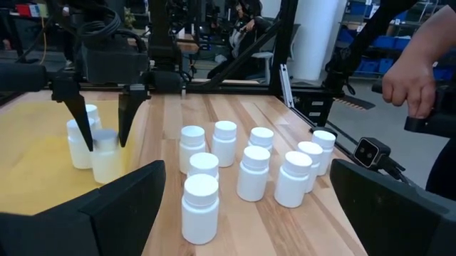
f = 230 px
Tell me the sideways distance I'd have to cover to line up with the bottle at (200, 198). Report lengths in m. left: 0.039 metres
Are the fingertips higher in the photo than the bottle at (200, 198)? yes
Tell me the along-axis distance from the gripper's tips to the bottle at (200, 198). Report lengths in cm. roughly 9.4 centimetres
